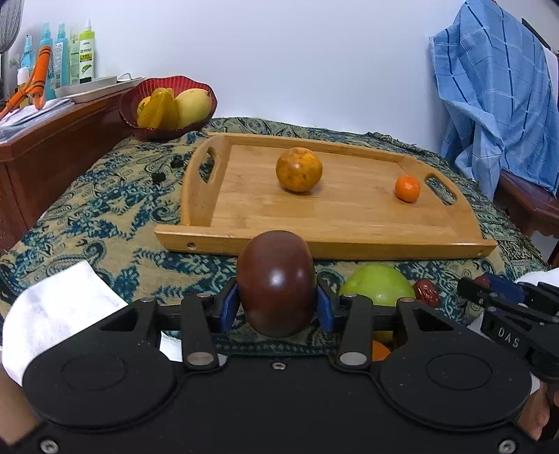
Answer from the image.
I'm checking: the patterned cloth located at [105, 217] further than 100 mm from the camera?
Yes.
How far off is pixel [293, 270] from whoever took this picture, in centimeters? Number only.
12.4
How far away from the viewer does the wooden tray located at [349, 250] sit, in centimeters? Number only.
22.3
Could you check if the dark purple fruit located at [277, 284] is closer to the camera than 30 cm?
Yes.
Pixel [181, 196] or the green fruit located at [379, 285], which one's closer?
green fruit located at [379, 285]
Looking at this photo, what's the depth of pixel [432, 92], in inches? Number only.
26.6
